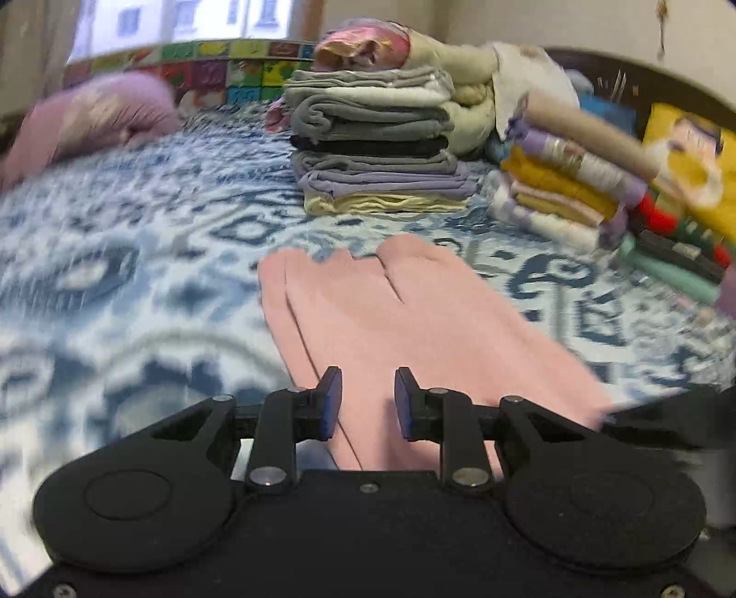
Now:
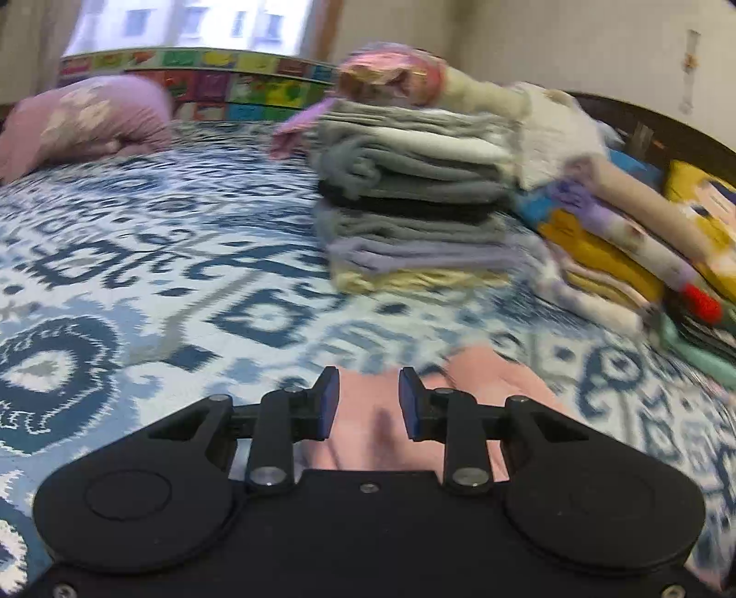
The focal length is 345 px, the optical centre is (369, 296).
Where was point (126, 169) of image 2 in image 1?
[138, 153]
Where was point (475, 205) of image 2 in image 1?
[422, 141]
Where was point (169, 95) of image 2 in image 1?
[171, 86]
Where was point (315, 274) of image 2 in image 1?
[291, 205]
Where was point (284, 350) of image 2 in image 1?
[258, 247]
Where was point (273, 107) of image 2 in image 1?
[270, 87]
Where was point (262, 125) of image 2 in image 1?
[260, 105]
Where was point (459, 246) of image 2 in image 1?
[409, 175]
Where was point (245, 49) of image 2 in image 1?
[238, 37]
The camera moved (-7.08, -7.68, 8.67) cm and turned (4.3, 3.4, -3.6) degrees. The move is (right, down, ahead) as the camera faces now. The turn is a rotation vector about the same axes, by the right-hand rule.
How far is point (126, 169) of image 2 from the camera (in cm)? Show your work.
Match in image 1: (138, 153)
Lens distortion: too large to triangulate
Estimated depth ≈ 66.2 cm
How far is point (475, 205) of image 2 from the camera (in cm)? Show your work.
Match in image 1: (422, 141)
Lens distortion: too large to triangulate
Estimated depth ≈ 41.2 cm
